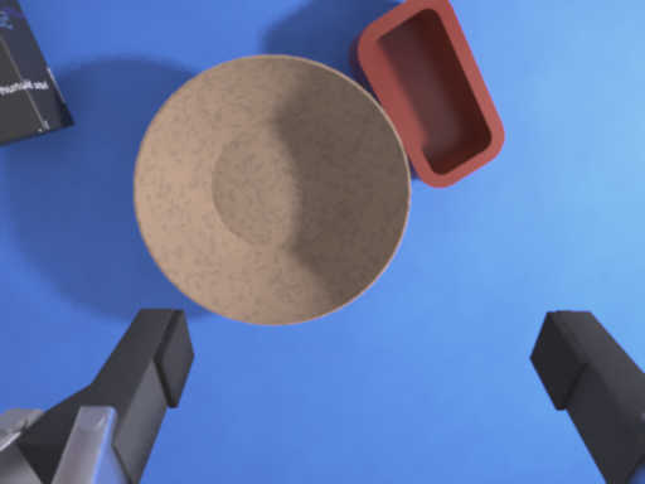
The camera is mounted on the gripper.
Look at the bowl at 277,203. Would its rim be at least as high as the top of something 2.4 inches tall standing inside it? no
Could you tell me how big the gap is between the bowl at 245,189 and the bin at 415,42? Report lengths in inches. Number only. 0.3
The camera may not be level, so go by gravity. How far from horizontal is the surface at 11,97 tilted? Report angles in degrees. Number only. 0
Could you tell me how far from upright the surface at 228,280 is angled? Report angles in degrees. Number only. 42
